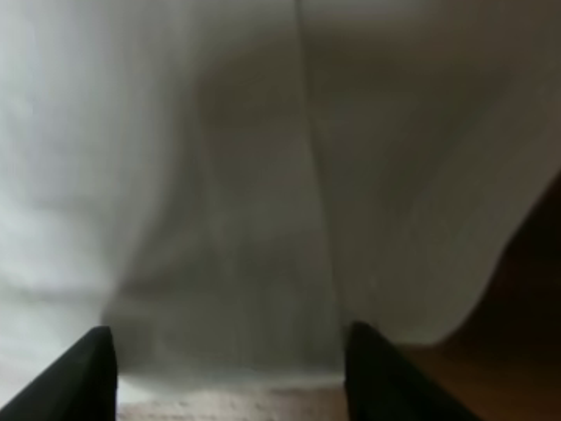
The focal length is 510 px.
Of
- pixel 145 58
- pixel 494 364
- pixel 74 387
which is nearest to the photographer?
pixel 74 387

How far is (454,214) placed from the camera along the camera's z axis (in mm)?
105

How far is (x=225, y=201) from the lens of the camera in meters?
0.100

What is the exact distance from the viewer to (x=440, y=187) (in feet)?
0.338

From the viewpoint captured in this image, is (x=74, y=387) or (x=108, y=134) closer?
(x=74, y=387)

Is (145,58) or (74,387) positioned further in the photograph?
(145,58)

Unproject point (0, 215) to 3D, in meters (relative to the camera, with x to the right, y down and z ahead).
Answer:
(-0.059, 0.001, 0.101)

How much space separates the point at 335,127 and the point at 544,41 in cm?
4.1

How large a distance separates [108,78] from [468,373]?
0.313 feet

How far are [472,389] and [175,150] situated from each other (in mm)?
80

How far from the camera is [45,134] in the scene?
9.5 cm

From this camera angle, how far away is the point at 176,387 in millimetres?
114

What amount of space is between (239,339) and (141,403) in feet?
0.092

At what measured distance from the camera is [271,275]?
0.347 feet

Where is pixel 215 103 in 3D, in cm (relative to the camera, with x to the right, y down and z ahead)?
(-1.2, -2.0, 9.5)

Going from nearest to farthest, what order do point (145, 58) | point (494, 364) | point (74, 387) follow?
point (74, 387) → point (145, 58) → point (494, 364)

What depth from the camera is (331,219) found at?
0.103 meters

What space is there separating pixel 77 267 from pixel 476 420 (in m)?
0.079

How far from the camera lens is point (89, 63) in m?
0.091

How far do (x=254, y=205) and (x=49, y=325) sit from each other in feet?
0.177

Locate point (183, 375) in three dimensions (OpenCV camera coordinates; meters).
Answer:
(-0.022, 0.036, 0.113)

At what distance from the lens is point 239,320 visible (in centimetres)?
10.9

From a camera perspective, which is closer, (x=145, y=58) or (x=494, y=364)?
(x=145, y=58)
